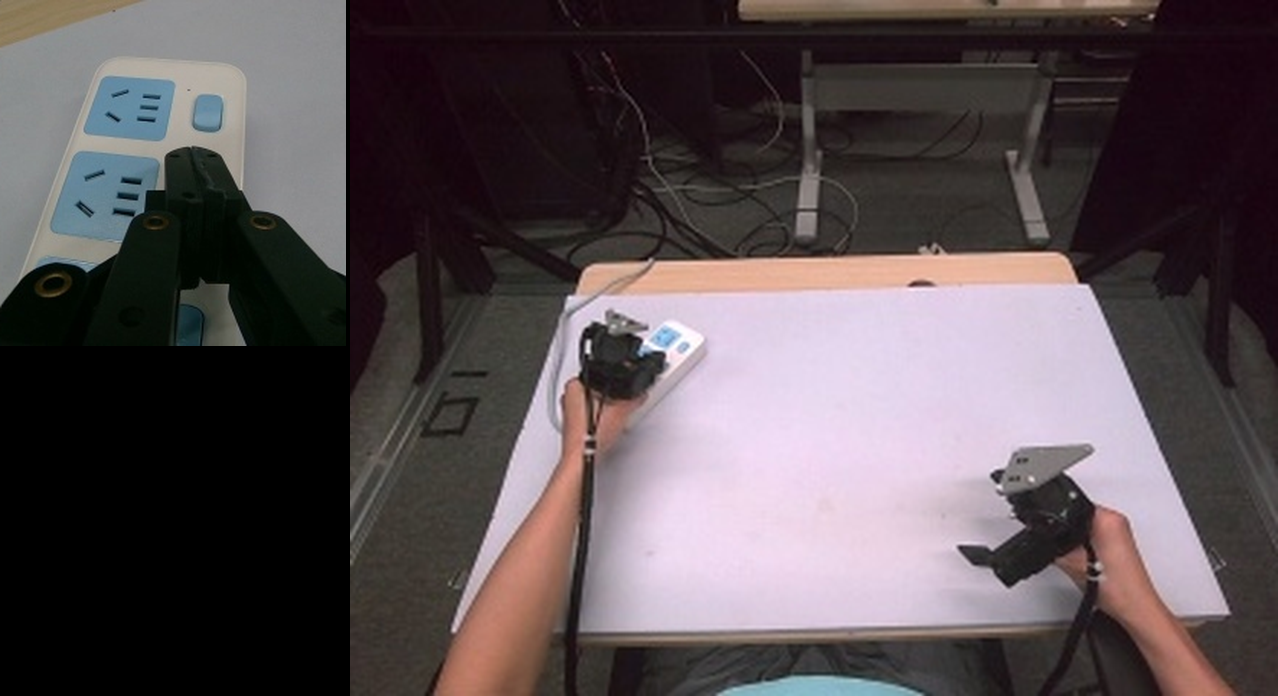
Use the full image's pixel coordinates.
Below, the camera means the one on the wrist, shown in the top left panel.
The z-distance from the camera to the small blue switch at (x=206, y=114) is 127 millimetres.
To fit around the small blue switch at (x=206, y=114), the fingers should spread 12 millimetres.
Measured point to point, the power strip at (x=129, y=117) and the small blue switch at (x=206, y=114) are 32 millimetres apart.
